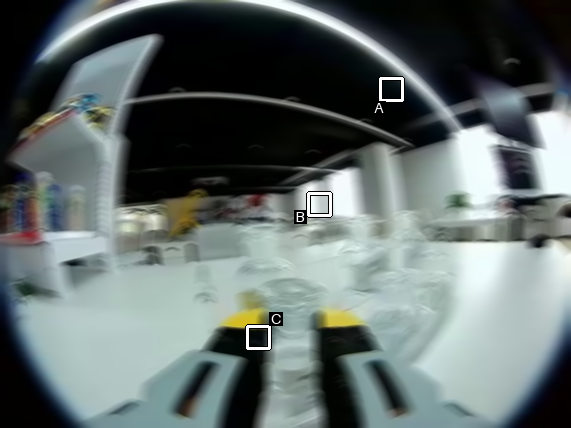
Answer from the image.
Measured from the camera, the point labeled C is 0.07 m away.
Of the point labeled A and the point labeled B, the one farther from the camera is the point labeled B.
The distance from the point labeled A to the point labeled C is 3.43 m.
